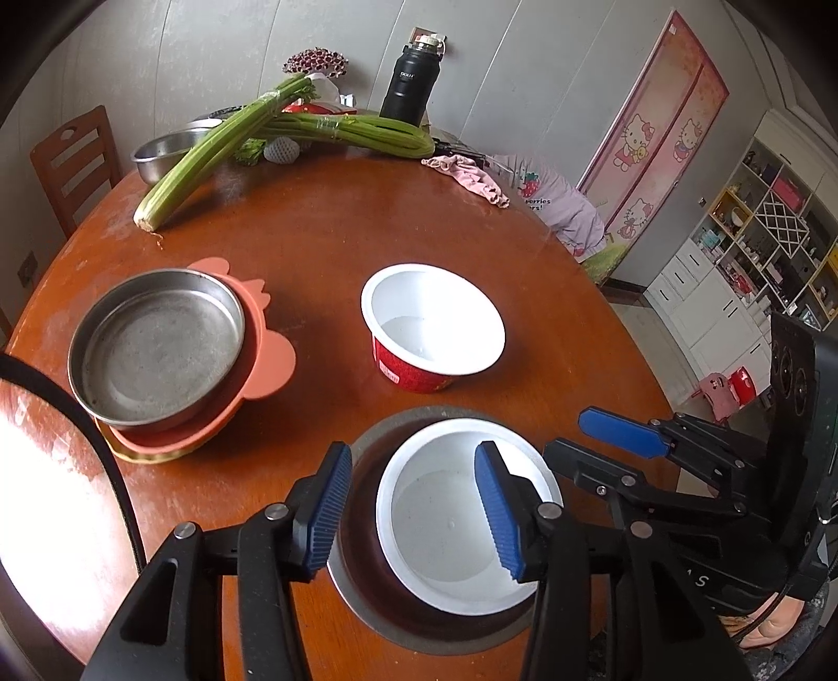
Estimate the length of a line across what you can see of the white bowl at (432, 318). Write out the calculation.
Real size ≈ 11.0 cm
Edge pixels: (364, 287), (501, 352)
Size in the image = √((501 − 364)² + (352 − 287)²) = 152 px
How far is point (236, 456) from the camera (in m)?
0.180
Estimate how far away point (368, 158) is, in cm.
52.7
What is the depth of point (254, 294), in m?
0.200
